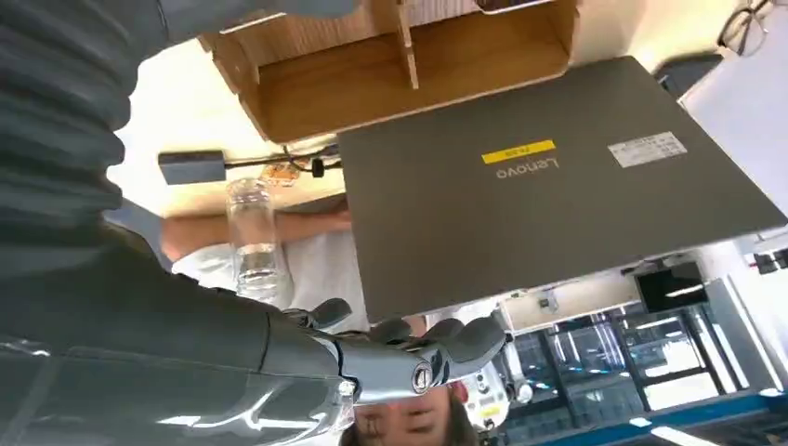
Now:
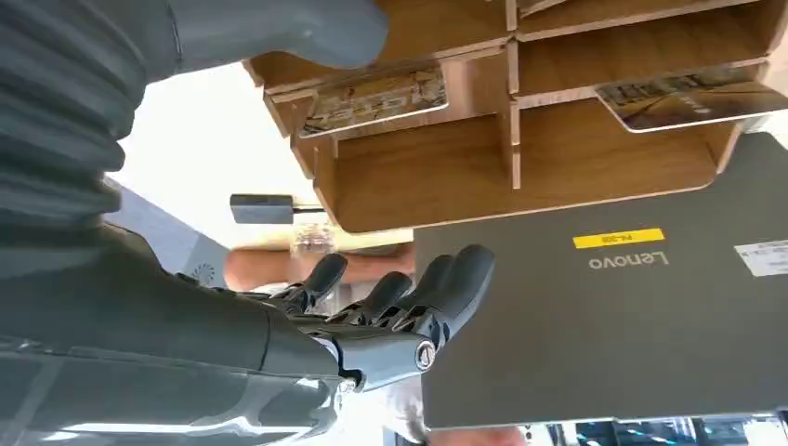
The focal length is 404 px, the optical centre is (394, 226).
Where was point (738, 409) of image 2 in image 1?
[611, 265]
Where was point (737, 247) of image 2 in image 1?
[609, 147]
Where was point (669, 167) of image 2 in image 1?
[533, 62]
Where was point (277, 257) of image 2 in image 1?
[214, 222]
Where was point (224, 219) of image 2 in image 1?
[155, 183]
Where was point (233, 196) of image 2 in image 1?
[161, 155]
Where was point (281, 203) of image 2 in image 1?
[211, 159]
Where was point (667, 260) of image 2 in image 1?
[558, 164]
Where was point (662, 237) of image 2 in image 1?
[553, 146]
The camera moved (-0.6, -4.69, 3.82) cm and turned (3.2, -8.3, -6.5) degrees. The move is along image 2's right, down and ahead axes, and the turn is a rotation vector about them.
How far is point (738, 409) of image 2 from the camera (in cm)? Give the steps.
Match in image 1: (611, 265)
Lens distortion: small
Without the rotation = (611, 265) rotated by (-3.2, 8.3, 6.5) degrees = (688, 323)
Disparity in y = 323 - 409 = -86 px
Pixels from centre = 323 - 226 = 97 px
Depth = (focal length * move down - pixels from centre * move ahead) / disparity = (404 * (-4.69) - 97 * 3.82) / (-86) = (-1894.76 - 370.54) / (-86) = -2265.3 / (-86) = 26.3 cm
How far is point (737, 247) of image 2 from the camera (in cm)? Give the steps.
Match in image 1: (609, 147)
Lens distortion: small
Without the rotation = (609, 147) rotated by (-3.2, 8.3, 6.5) degrees = (696, 194)
Disparity in y = 194 - 247 = -53 px
Pixels from centre = 194 - 226 = -32 px
Depth = (focal length * move down - pixels from centre * move ahead) / disparity = (404 * (-4.69) - (-32) * 3.82) / (-53) = (-1894.76 - (-122.24)) / (-53) = -1772.52 / (-53) = 33.4 cm
